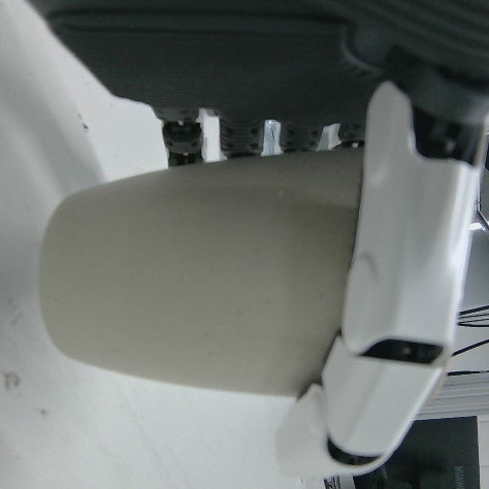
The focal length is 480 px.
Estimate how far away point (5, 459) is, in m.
0.172
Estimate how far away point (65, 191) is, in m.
0.234
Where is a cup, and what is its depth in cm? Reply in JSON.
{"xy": [203, 278], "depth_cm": 11.5}
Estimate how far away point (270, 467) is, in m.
0.533
